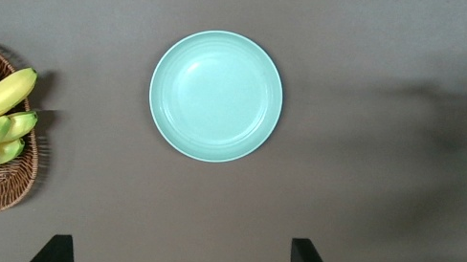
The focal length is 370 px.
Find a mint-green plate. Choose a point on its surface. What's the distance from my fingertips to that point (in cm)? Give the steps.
Where the fingertips would meet: pixel (182, 258), depth ≈ 16.4 cm
Mint-green plate: pixel (216, 83), depth ≈ 57.2 cm
Ahead = object depth − fingertip depth = 57.2 − 16.4 = 40.8 cm
Right of the fingertips ≈ 2.7 cm
Down from the fingertips ≈ -11.6 cm
Straight-line distance = √(ahead² + right² + down²) = √(40.8² + 2.7² + (-11.6)²) = 42.5 cm
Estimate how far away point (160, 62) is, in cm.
54.7
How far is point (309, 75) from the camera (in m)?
0.57
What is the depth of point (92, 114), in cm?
59.4
